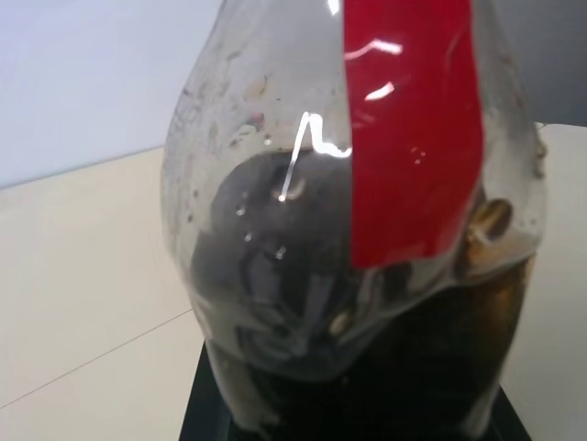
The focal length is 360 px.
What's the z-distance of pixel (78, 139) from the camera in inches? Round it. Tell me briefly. Close to 21 inches.
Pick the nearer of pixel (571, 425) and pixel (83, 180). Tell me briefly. pixel (571, 425)
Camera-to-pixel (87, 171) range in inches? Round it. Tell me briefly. Estimated at 20 inches.
